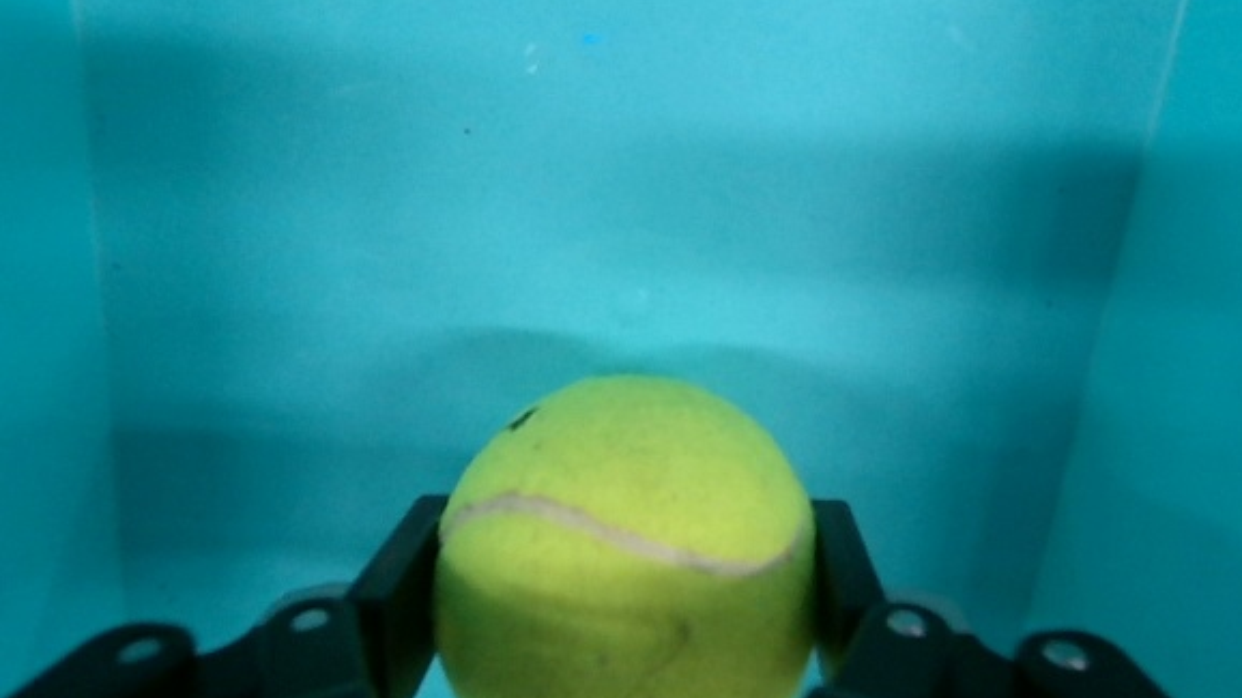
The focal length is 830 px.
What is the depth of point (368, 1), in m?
0.16
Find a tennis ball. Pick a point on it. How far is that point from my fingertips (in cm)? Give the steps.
Where the fingertips would meet: pixel (638, 538), depth ≈ 16.4 cm
Tennis ball: pixel (624, 576), depth ≈ 11.5 cm
Forward = object depth - fingertip depth = 11.5 - 16.4 = -4.9 cm
Right of the fingertips ≈ 0.1 cm
Down from the fingertips ≈ -1.2 cm
Total distance = √(forward² + right² + down²) = √((-4.9)² + 0.1² + (-1.2)²) = 5.0 cm
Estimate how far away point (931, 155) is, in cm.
17.7
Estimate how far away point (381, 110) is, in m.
0.16
